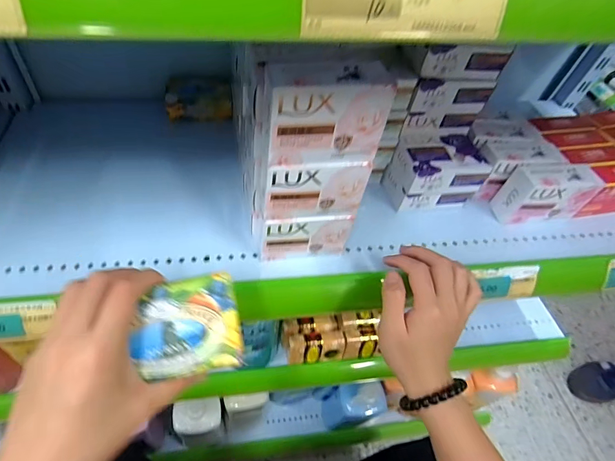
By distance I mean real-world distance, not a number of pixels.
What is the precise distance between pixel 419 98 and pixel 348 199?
157 millimetres

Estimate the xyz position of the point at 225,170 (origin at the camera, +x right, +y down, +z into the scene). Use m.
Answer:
(-0.106, -0.077, 0.461)

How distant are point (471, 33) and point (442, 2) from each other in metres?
0.020

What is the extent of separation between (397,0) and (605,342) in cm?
161.6

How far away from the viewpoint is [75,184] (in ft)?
1.376

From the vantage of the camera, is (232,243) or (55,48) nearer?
(232,243)

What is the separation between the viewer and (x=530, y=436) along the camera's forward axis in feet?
3.624

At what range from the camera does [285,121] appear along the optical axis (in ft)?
0.851

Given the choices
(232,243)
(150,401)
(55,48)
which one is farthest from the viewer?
(55,48)

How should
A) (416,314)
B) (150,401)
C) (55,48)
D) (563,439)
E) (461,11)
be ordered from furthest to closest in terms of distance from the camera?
(563,439), (55,48), (416,314), (150,401), (461,11)

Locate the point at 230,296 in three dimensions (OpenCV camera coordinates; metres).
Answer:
(-0.054, 0.045, 0.249)

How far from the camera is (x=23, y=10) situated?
4.96 inches

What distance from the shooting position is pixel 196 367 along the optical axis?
23.7 cm

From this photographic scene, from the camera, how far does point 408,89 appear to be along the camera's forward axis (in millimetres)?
399

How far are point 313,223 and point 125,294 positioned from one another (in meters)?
0.188

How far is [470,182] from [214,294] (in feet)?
1.077

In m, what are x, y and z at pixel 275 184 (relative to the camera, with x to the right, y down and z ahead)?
(-0.027, -0.038, 0.302)

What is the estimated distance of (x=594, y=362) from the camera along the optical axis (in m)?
1.295

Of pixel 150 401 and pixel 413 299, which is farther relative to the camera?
pixel 413 299

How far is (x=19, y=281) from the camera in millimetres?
333

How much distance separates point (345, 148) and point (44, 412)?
0.261 metres

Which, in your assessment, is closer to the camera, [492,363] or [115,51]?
[115,51]

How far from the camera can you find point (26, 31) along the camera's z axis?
0.129 metres
